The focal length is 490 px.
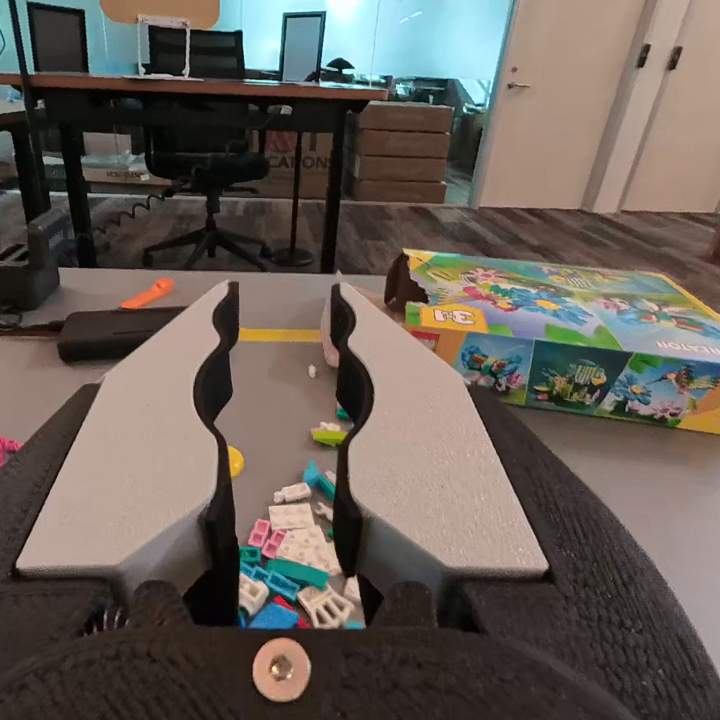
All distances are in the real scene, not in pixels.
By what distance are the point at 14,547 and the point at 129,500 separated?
0.051 ft

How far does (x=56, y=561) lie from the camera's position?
60 mm

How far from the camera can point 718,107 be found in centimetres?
411.9

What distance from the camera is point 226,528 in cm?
7.8

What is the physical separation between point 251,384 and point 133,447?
12.42 inches

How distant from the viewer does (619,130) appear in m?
3.971

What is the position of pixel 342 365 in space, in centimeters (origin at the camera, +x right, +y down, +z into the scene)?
(-0.6, 0.1, 11.0)

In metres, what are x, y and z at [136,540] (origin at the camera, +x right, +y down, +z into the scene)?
(-0.031, 0.025, 0.064)

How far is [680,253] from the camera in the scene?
135.36 inches

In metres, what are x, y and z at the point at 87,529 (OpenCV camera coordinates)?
(-0.039, 0.024, 0.064)

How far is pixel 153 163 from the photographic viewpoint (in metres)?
2.015

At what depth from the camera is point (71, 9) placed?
6.296ft

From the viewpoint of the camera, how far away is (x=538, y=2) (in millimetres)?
3459

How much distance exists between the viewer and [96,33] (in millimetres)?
2956
